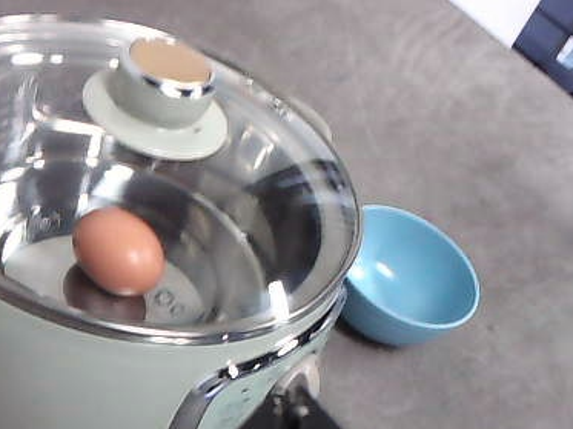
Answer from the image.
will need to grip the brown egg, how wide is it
5.5cm
